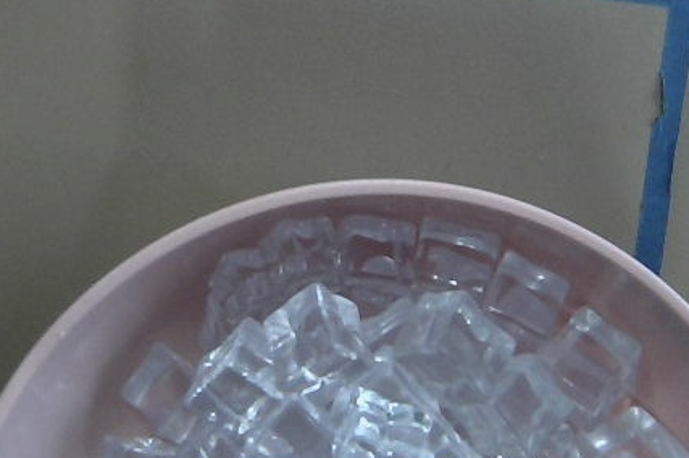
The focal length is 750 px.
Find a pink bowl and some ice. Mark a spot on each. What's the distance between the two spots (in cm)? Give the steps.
Pink bowl: pixel (36, 453), depth ≈ 19.8 cm
Ice: pixel (592, 360), depth ≈ 21.1 cm
Offset across the image ≈ 15.4 cm
Depth offset = 21.1 - 19.8 = 1.3 cm
Straight-line distance = sqrt(offset across the image^2 + depth offset^2) = sqrt(15.4^2 + 1.3^2) = 15.5 cm
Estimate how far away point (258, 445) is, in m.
0.21
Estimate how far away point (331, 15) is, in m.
0.27
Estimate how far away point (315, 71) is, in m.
0.27
